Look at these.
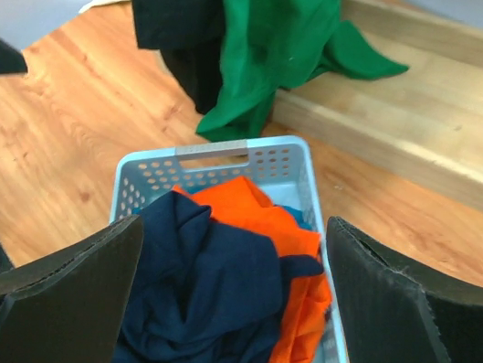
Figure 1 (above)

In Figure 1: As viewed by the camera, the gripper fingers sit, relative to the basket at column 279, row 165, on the left.
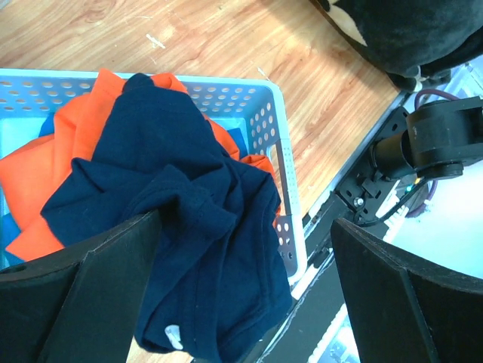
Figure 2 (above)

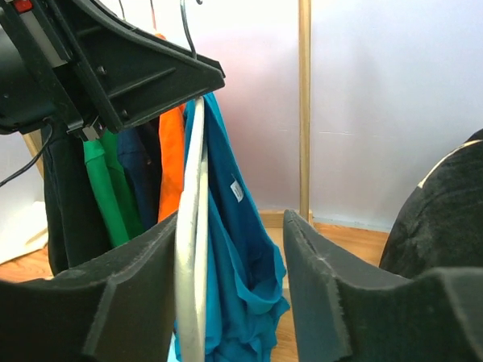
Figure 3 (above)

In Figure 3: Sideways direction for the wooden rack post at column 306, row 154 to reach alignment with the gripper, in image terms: left.
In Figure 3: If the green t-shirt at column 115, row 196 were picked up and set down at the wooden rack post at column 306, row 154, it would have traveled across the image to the right.
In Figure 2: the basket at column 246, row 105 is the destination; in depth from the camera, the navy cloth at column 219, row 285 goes farther
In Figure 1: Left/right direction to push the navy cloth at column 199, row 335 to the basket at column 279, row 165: right.
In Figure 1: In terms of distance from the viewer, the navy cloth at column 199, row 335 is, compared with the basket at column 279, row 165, closer.
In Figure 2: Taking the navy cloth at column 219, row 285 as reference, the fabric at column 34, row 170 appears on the left side in the photo.
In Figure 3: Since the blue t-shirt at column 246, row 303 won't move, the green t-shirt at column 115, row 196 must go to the right in the image to meet it.
